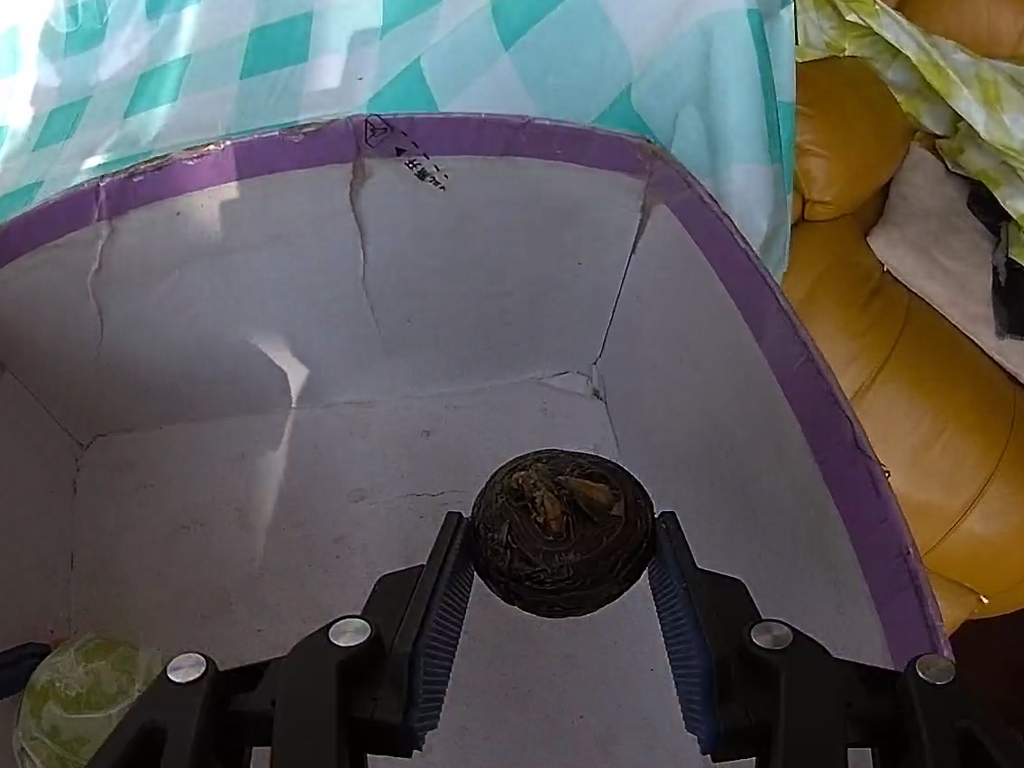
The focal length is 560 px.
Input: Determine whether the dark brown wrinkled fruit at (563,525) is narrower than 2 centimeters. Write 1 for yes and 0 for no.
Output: 0
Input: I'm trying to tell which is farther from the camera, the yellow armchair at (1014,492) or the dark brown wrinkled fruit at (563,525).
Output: yellow armchair
